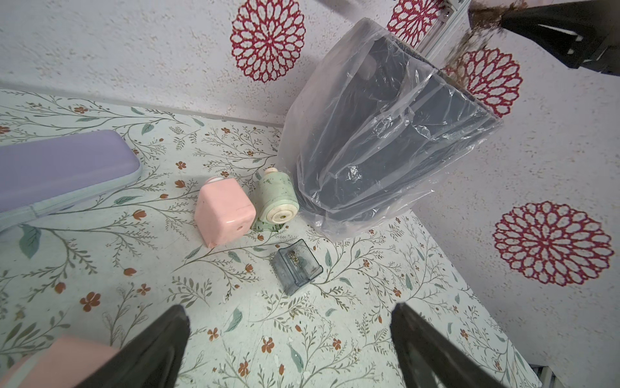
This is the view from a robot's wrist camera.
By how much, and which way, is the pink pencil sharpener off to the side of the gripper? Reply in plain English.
The horizontal offset in the image from the tool tip to the pink pencil sharpener is 8.4 cm to the left.
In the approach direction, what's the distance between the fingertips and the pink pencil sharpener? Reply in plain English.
Along where the gripper points, the separation between its tips and the pink pencil sharpener is 15.7 cm.
